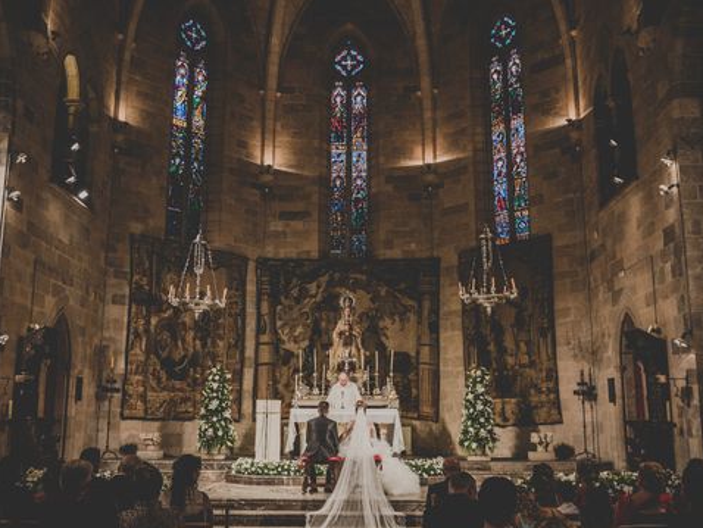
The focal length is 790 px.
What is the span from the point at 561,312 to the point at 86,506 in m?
14.9

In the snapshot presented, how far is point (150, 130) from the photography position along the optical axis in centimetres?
1976

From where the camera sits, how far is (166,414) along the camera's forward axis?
18.4 m

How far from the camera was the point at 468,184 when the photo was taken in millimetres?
20645

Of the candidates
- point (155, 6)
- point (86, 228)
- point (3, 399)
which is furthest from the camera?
point (155, 6)

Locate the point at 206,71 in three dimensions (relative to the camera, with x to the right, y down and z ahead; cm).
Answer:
(-400, -532, 2168)

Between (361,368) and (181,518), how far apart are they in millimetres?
12330

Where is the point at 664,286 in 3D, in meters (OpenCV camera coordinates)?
(5.43, 0.38, 13.69)

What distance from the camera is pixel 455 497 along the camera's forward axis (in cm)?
687

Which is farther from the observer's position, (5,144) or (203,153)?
(203,153)

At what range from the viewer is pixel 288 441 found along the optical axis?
1706cm

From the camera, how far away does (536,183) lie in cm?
1938

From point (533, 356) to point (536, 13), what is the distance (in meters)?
8.76

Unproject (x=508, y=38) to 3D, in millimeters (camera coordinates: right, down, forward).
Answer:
(4196, -6030, 21052)

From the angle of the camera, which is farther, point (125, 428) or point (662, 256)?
point (125, 428)

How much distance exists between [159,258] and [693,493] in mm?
15369

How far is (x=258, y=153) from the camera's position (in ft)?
71.5

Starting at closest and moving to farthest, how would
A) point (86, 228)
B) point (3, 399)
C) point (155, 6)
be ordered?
point (3, 399)
point (86, 228)
point (155, 6)

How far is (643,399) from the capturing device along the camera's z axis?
14657 mm

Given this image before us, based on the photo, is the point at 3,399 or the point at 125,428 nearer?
the point at 3,399

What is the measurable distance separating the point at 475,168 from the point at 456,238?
192 centimetres

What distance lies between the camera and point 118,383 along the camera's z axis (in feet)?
58.5

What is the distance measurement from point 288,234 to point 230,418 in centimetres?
587
